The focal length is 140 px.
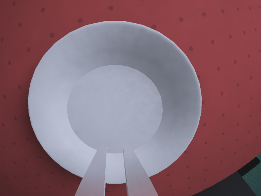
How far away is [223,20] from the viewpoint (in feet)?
0.499

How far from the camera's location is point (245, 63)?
0.175 meters

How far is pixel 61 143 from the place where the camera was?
16.7 centimetres

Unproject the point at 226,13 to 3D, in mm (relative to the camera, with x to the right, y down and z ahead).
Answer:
(140, -119, 149)

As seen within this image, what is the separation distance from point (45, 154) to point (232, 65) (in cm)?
31.6

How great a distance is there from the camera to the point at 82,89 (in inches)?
6.23

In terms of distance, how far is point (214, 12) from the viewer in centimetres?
14.8

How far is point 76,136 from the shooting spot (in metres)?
0.176

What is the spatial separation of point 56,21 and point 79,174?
0.666ft

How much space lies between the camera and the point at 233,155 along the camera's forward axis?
233 millimetres

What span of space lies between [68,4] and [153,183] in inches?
11.86

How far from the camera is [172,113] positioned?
17.4 cm

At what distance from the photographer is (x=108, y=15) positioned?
140mm

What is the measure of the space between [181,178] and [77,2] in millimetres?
316

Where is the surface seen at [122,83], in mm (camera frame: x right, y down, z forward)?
(-9, -17, 161)

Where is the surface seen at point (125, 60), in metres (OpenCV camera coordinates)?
(-0.006, -0.041, 0.151)
